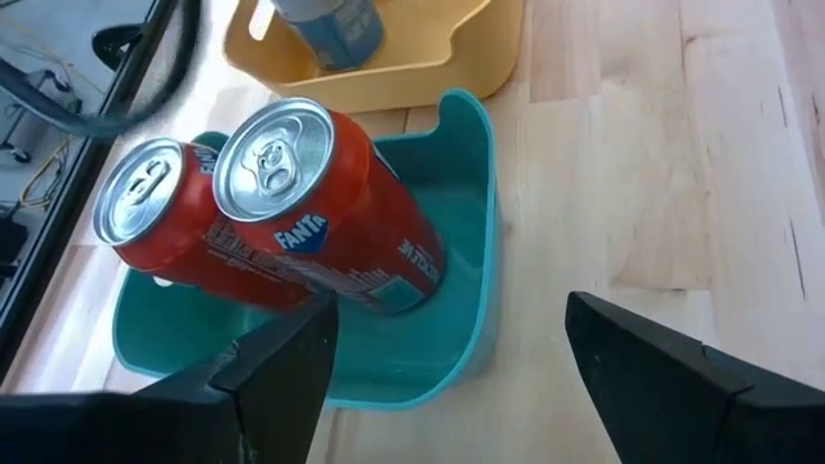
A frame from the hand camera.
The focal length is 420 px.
Viewed upside down, would the blue can located at (339, 26) look lower in the photo than the red can located at (319, 205)? Yes
Suppose the photo is turned upside down. Does the red can located at (319, 205) end up nearer the bottom than the blue can located at (339, 26)? No
